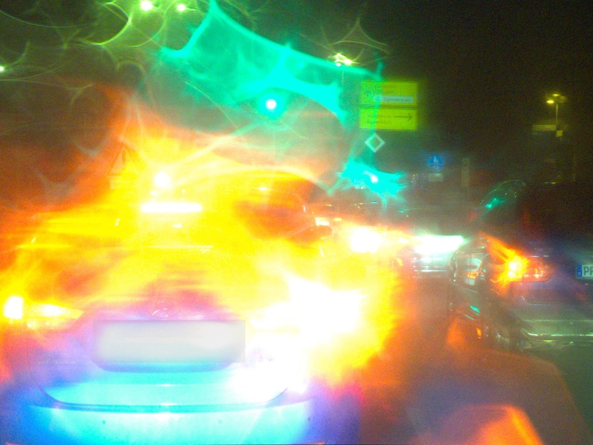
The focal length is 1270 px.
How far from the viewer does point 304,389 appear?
216 inches

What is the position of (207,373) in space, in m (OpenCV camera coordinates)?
(-0.38, 0.64, 5.44)

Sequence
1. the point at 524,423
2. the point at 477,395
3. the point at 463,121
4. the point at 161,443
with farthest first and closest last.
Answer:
the point at 463,121, the point at 477,395, the point at 524,423, the point at 161,443

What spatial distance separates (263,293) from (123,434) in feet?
2.75

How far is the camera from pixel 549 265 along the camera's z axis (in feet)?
35.0

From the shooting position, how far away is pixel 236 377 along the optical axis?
5.48m

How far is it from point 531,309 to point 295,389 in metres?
5.53

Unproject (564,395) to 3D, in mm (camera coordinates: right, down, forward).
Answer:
(2199, 1409, 10427)

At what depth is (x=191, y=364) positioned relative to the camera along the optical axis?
5451 millimetres

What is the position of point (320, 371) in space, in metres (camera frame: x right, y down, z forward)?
(0.10, 0.64, 5.50)

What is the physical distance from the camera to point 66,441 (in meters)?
5.41

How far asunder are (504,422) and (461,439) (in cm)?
85

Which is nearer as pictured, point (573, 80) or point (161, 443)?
point (161, 443)

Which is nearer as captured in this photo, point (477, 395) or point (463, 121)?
point (477, 395)

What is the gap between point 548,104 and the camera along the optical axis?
156ft

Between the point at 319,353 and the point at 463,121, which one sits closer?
the point at 319,353

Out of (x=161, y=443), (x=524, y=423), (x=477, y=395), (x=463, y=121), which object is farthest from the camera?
(x=463, y=121)

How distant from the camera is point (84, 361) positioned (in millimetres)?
5480

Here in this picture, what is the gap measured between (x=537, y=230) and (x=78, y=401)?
6003 millimetres

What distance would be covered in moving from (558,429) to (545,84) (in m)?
40.3

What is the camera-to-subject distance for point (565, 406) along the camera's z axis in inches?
404

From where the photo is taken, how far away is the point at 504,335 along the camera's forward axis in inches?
427

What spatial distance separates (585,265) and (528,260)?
18.6 inches
